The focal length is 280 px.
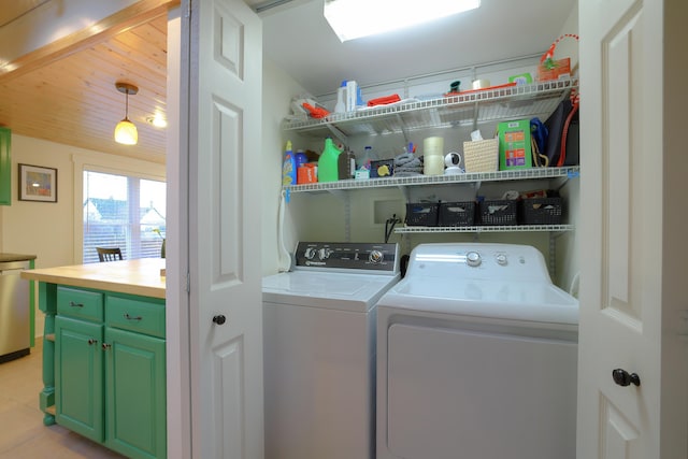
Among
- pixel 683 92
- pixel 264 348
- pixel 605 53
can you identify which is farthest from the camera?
pixel 264 348

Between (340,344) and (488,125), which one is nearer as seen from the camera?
(340,344)

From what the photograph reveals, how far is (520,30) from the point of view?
161cm

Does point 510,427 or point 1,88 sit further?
point 1,88

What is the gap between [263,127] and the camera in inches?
69.6

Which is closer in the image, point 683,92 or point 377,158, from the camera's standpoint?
point 683,92

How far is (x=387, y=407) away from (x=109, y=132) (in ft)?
12.5

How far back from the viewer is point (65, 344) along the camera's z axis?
1.57 m

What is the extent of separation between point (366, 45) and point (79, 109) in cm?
253

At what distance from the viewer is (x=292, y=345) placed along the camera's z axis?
1336mm

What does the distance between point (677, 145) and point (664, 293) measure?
0.27 meters

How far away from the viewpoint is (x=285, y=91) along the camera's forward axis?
2.01m

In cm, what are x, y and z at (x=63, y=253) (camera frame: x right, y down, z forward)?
(-340, 29, 344)

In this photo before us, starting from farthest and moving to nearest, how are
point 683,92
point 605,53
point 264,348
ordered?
point 264,348 > point 605,53 > point 683,92

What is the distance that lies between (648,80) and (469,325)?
0.86m

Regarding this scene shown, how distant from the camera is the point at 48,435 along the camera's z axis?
1.69 meters

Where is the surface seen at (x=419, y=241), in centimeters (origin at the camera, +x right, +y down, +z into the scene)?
(56, 9, 211)

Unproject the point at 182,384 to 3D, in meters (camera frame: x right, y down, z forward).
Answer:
(-0.55, 0.52, 0.96)

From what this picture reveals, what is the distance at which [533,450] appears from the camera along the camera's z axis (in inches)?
39.7

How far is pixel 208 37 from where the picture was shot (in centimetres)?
94

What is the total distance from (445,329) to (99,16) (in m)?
1.88

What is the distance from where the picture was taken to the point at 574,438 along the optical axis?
98 cm

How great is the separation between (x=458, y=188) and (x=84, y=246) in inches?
179
